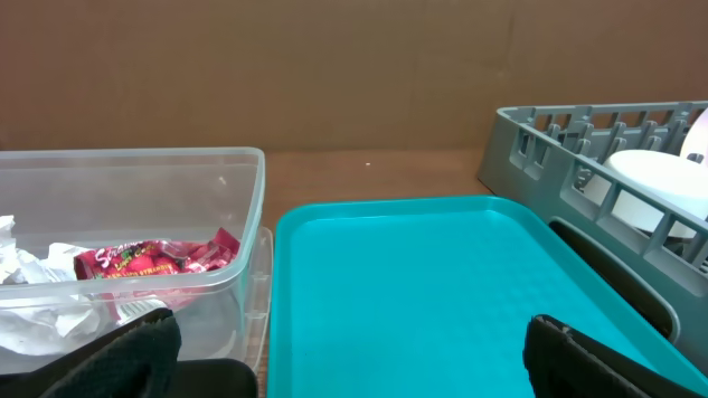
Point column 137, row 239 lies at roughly 38.0cm from the camera.
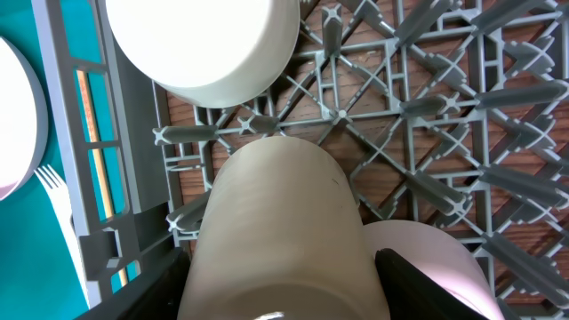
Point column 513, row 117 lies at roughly 20.6cm from the camera.
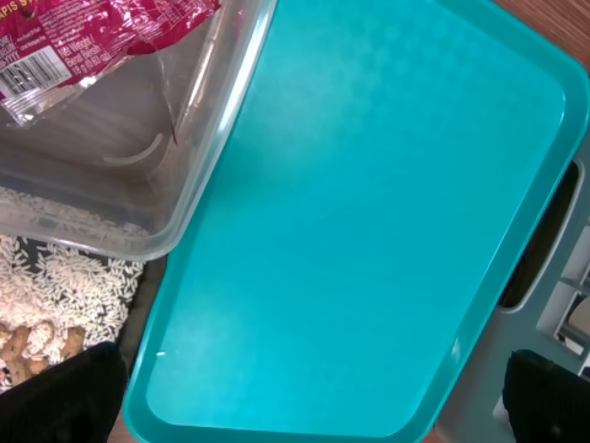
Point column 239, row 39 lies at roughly 17.5cm from the camera.
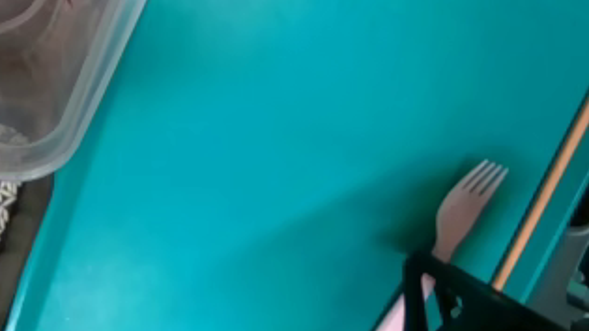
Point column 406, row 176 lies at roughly 35.4cm from the camera.
